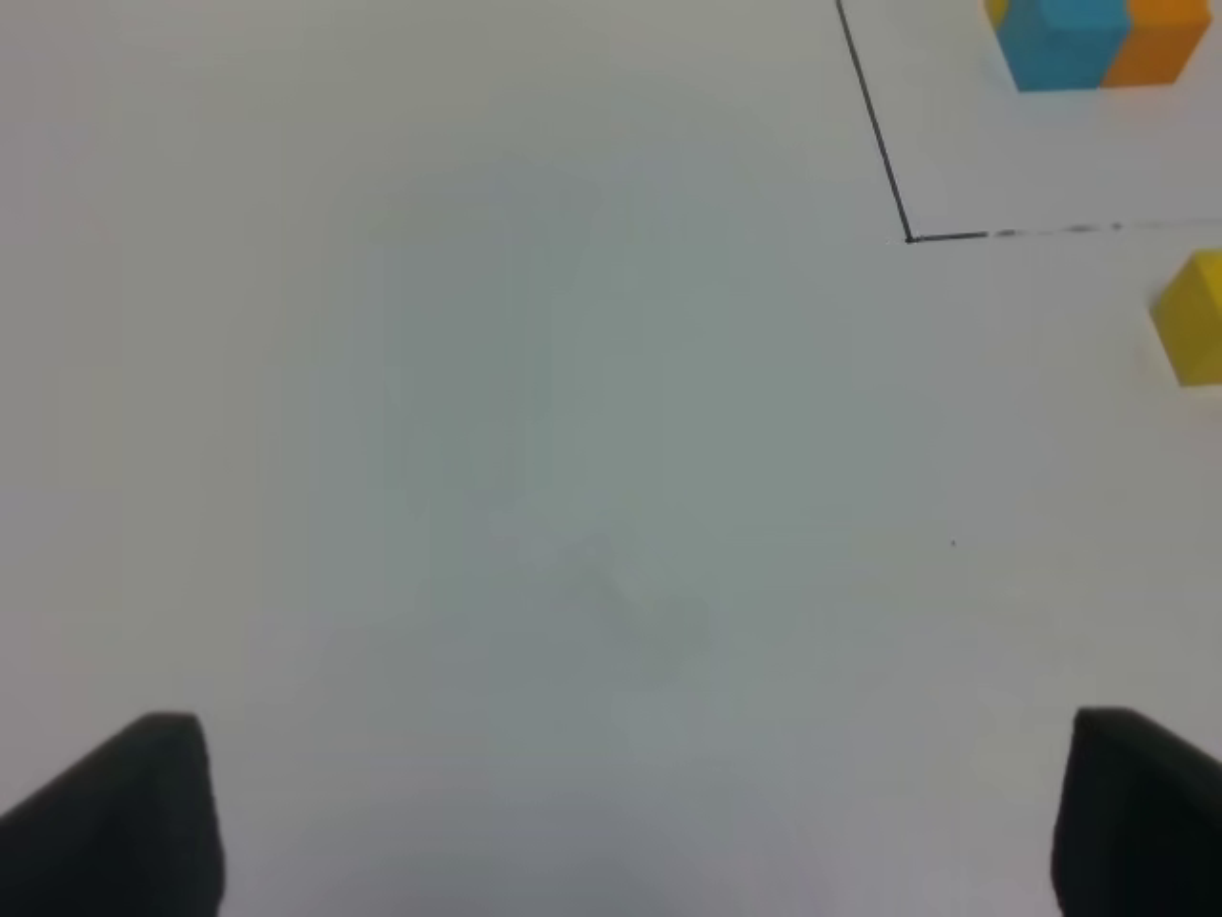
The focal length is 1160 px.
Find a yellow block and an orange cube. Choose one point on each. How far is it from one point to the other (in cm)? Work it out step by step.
Yellow block: pixel (1190, 306), depth ≈ 44.6 cm
Orange cube: pixel (1169, 27), depth ≈ 50.0 cm
Difference in the image plane ≈ 12.7 cm
Depth difference = 50.0 - 44.6 = 5.4 cm
Total distance = √(difference in the image plane² + depth difference²) = √(12.7² + 5.4²) = 13.8 cm
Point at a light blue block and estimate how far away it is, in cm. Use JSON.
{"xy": [1058, 42], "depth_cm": 50.3}
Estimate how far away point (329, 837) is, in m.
0.377
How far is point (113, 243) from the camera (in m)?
0.484
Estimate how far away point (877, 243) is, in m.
0.487
